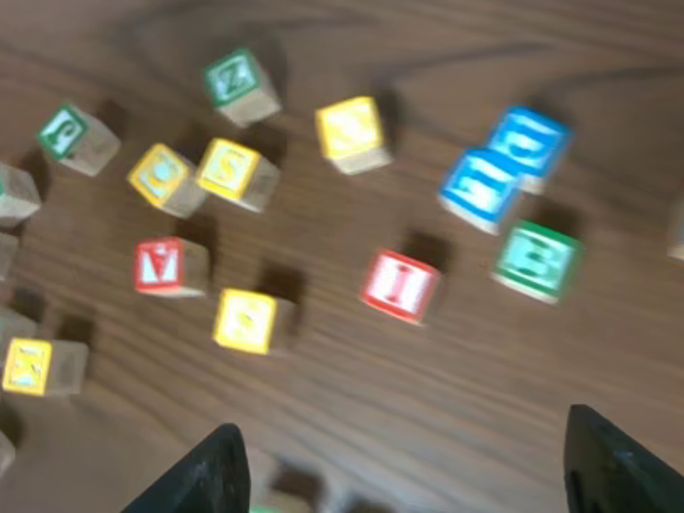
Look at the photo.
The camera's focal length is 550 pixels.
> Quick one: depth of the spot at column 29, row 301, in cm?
That's 38.6 centimetres.
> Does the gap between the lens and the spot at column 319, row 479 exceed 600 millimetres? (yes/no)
no
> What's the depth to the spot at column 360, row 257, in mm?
319 millimetres, roughly.
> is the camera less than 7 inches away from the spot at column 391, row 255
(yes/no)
no
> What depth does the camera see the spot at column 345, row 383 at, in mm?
About 309 millimetres.
